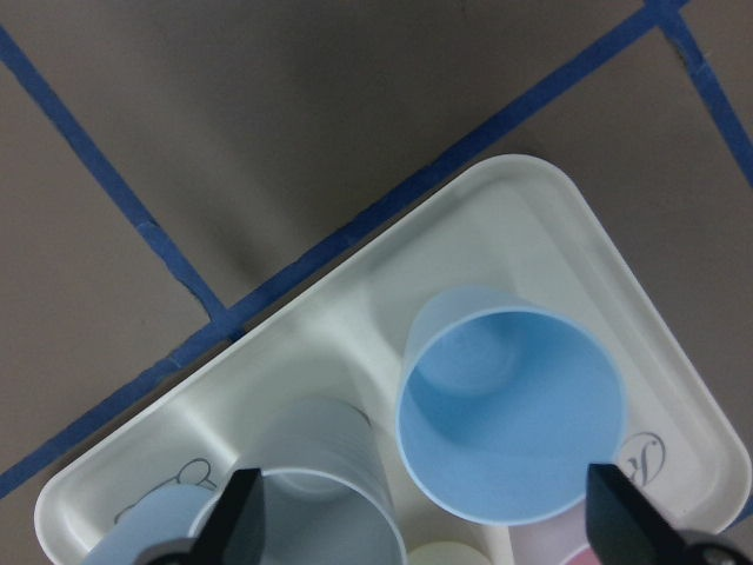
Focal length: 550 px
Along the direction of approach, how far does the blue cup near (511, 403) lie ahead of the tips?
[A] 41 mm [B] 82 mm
[B] 82 mm

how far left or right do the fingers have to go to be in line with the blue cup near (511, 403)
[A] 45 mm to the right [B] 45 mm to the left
[A] 45 mm to the right

